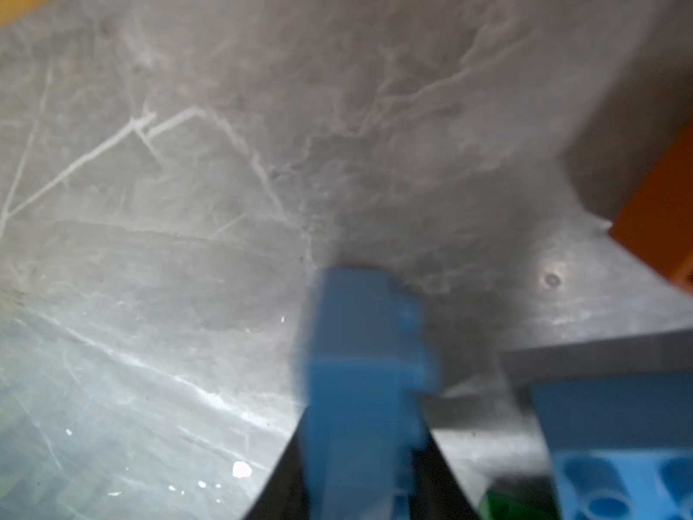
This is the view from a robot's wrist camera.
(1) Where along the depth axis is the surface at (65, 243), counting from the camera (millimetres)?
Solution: approximately 112 millimetres
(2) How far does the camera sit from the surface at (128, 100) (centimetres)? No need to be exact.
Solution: approximately 8 centimetres
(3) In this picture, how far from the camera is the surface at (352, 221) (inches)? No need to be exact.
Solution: approximately 3 inches
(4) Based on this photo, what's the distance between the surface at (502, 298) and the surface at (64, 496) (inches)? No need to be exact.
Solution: approximately 13 inches
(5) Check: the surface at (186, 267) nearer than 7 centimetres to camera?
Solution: no
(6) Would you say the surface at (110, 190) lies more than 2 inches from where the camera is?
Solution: yes
